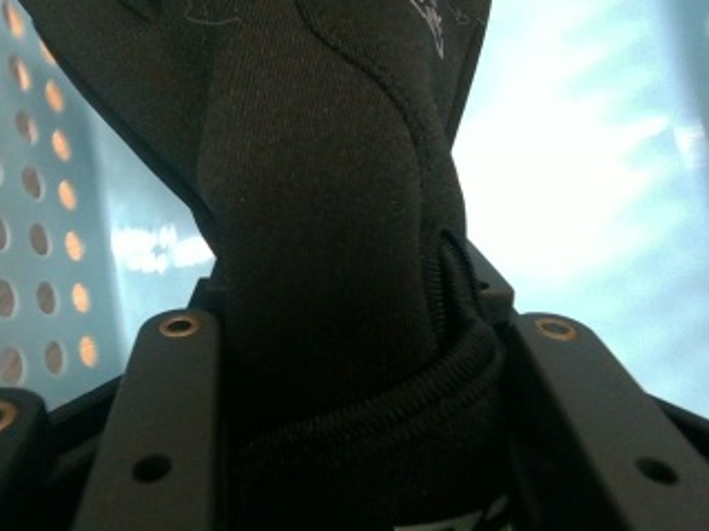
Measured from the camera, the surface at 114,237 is fifteen centimetres away.
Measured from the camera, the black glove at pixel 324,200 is seven centimetres away.
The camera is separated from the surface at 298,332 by seven centimetres.
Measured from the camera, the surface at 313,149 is seven centimetres away.
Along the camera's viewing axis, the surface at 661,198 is sixteen centimetres out.
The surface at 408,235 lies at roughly seven centimetres from the camera.
